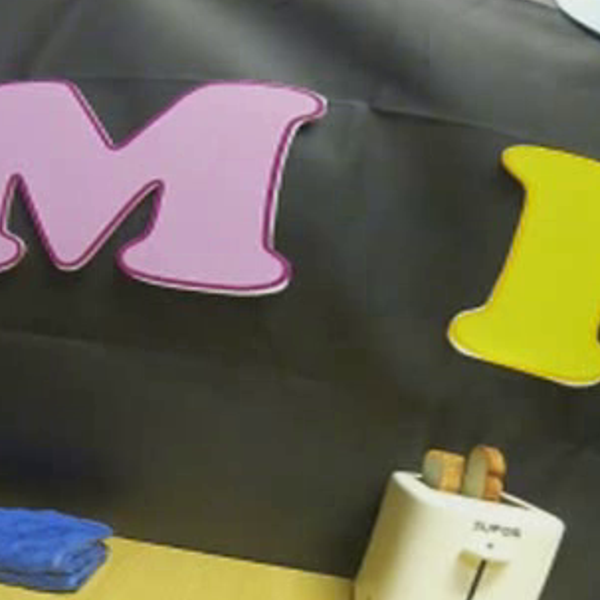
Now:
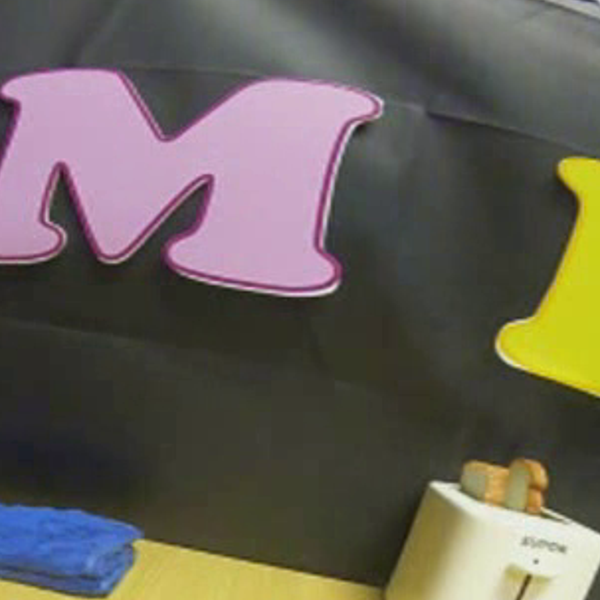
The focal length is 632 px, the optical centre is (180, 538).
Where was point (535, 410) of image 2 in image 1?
[493, 398]
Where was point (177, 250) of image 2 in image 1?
[131, 255]
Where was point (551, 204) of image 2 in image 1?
[498, 193]
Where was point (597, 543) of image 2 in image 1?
[553, 527]
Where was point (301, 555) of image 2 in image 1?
[268, 548]
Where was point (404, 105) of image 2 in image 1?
[348, 102]
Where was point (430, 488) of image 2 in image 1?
[392, 478]
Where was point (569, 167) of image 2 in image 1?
[514, 155]
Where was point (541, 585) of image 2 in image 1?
[497, 569]
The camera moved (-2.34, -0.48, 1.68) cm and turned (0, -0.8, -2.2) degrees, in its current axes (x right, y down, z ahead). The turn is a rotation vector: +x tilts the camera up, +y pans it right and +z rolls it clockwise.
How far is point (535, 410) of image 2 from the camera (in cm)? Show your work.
Match in image 1: (493, 398)
Lens distortion: too large to triangulate
Depth by eye: about 53.7 cm
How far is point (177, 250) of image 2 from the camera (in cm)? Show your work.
Match in image 1: (131, 255)
Lens distortion: too large to triangulate
Depth by eye: about 54.9 cm
